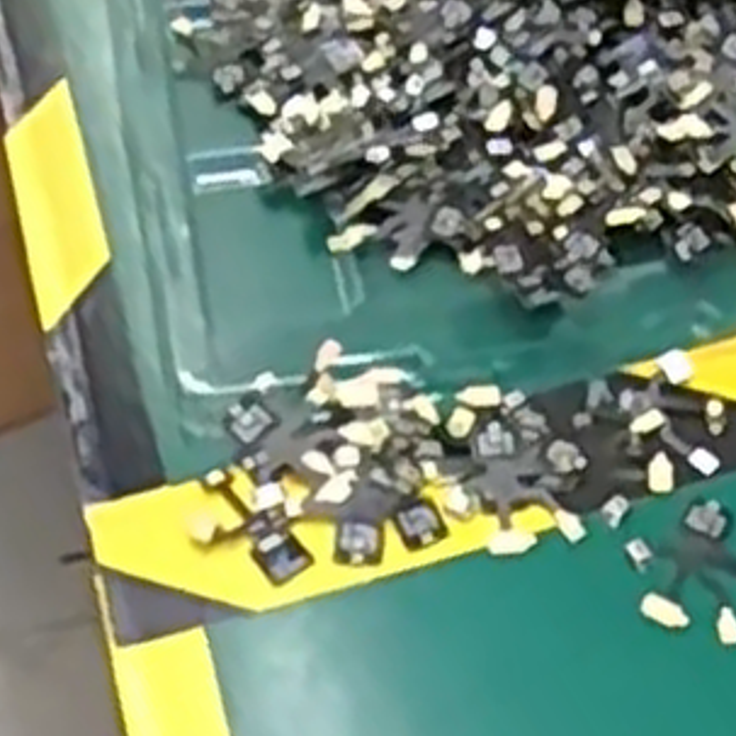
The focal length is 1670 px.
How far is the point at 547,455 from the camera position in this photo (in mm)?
418

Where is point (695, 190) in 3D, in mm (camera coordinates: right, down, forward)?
(91, -49, 459)

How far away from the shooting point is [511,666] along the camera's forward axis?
0.384m

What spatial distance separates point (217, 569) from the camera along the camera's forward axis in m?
0.402

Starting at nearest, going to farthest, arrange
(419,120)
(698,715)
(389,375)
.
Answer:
(698,715), (389,375), (419,120)

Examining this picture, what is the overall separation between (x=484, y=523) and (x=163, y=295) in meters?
0.113

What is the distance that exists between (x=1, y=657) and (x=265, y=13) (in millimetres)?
812

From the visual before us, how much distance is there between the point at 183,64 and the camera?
1.680 feet

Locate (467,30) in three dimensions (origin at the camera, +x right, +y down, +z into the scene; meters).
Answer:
(0.029, -0.101, 0.493)

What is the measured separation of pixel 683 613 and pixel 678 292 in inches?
3.73

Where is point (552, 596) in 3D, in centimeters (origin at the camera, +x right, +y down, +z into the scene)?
(4.3, 5.3, 39.5)

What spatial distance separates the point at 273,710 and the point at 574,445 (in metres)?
0.099

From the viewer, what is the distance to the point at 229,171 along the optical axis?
481 mm

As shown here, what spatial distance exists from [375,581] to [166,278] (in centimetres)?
11.3

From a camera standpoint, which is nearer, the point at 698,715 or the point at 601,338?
the point at 698,715

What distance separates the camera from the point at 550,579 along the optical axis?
39.9 cm

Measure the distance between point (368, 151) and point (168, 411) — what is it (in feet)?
0.310

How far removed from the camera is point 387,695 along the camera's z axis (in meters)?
0.382

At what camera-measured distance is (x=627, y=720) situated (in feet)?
1.232

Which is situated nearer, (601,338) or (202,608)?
(202,608)

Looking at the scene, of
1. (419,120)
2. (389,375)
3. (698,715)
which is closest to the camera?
(698,715)

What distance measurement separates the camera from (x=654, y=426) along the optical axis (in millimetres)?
423
